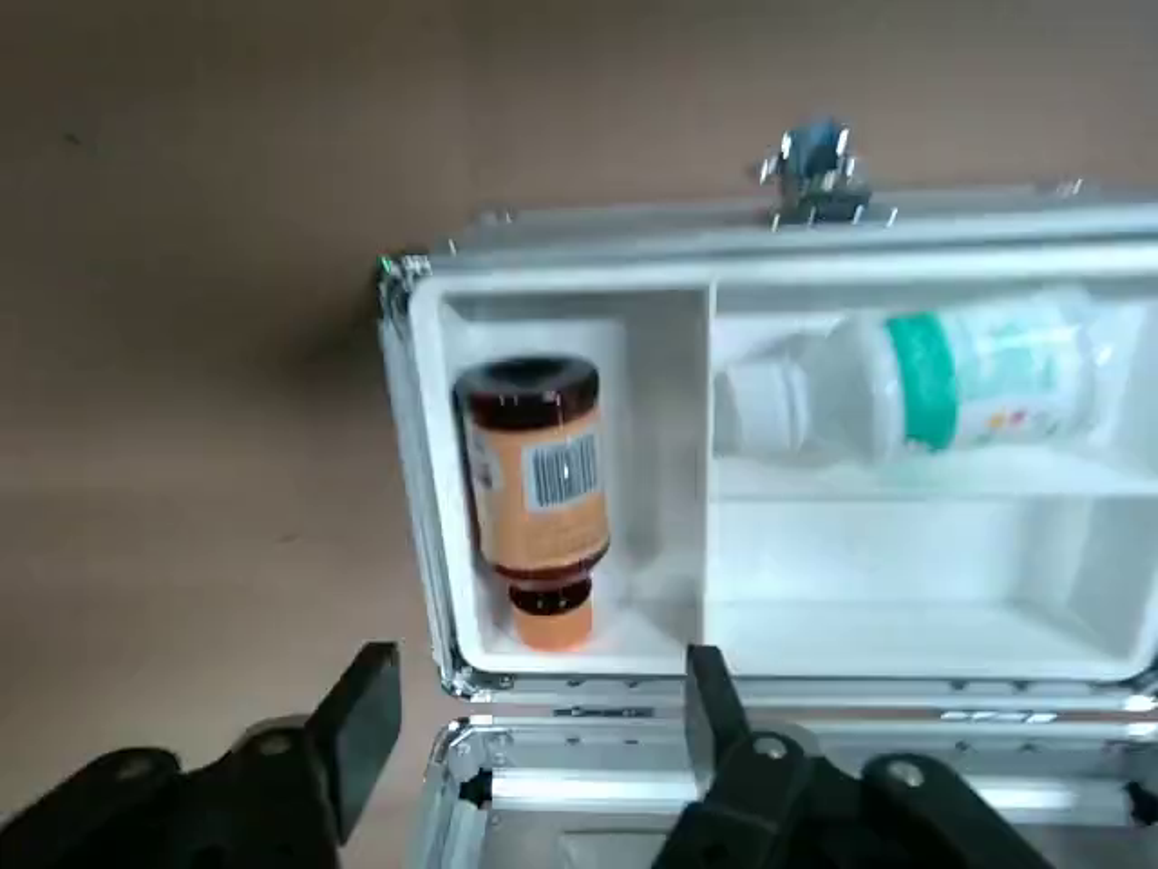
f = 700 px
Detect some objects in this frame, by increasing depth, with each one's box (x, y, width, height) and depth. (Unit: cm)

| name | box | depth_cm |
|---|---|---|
| white plastic bottle | [718, 290, 395, 172] | 19.6 |
| brown medicine bottle | [456, 357, 154, 293] | 21.0 |
| silver first aid case | [378, 177, 780, 692] | 26.7 |

